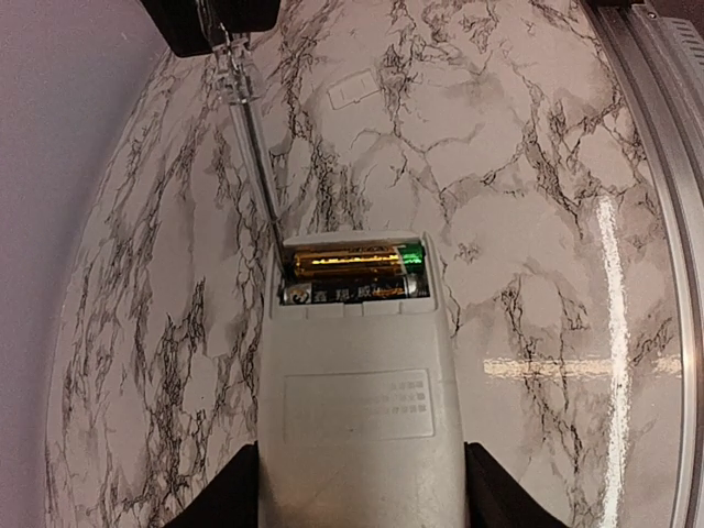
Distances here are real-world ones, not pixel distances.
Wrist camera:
the spot at (602,179) to the spot at (164,259) dist - 41 centimetres.
estimated depth of the spot at (602,179) - 22 centimetres.
distance from camera to the spot at (318,238) - 12 centimetres.
the spot at (75,175) ↔ the spot at (198,402) distance - 48 centimetres.
the spot at (198,402) z distance from camera - 29 centimetres.
the spot at (164,259) depth - 36 centimetres.
closer to camera (the spot at (75,175) vs the spot at (603,47)) - The spot at (603,47).
